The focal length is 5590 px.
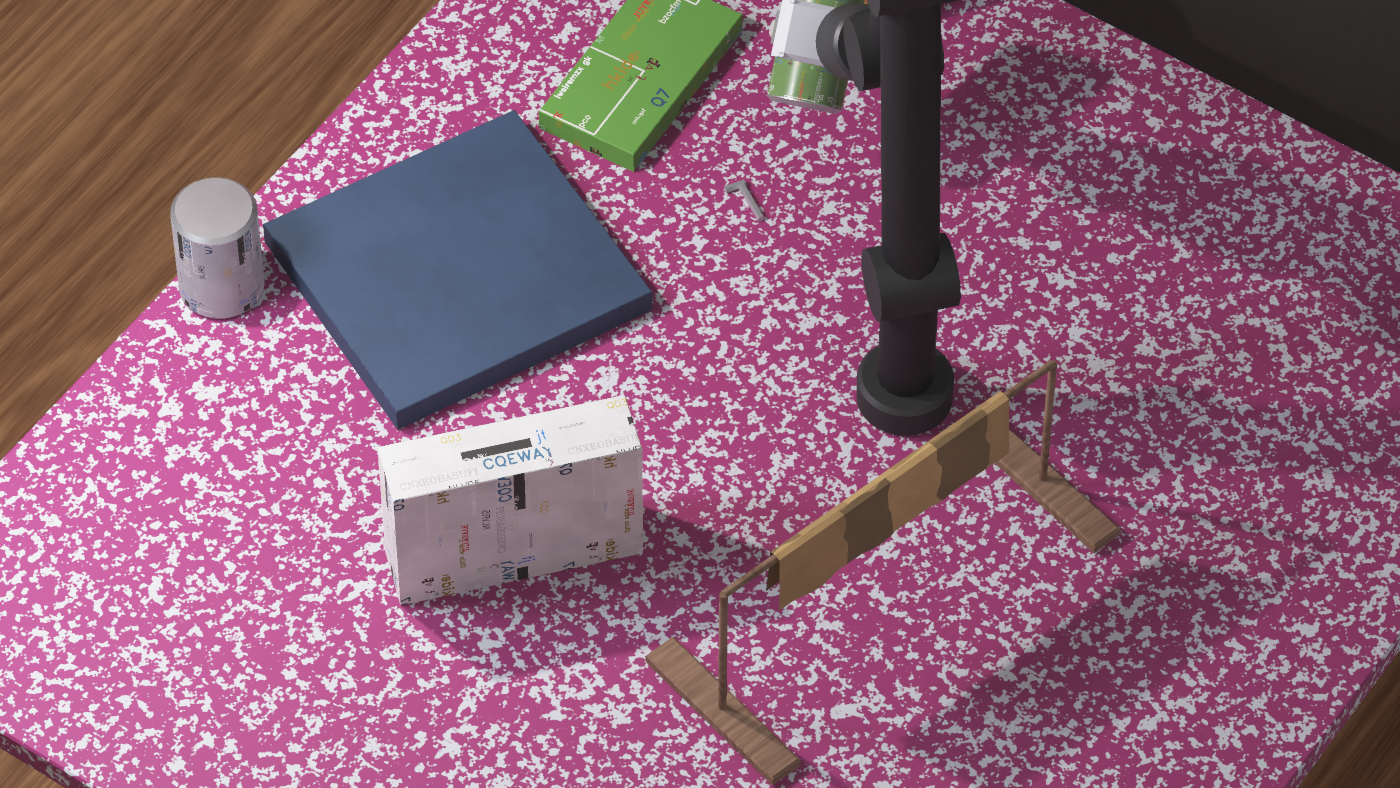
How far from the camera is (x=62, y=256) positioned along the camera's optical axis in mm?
5880

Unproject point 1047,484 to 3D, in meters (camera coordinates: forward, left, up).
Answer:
(4.707, -0.293, -0.076)

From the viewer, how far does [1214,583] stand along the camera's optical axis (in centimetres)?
466.1

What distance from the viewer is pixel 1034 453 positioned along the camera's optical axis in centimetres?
472.7

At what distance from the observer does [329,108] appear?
600.3 cm

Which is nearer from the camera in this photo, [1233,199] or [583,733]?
[583,733]

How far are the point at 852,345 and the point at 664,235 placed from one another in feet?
0.663

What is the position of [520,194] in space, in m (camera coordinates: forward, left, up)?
(4.875, 0.157, 0.174)

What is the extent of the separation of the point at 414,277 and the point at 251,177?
3.795 ft

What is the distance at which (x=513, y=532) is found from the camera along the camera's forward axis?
15.107 ft

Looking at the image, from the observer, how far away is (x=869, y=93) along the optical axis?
4.980 meters

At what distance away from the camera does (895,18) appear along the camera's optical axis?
14.444ft

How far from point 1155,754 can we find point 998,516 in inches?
10.52

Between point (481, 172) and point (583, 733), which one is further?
point (481, 172)

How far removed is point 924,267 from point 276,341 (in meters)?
0.591

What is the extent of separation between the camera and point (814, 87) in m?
4.795
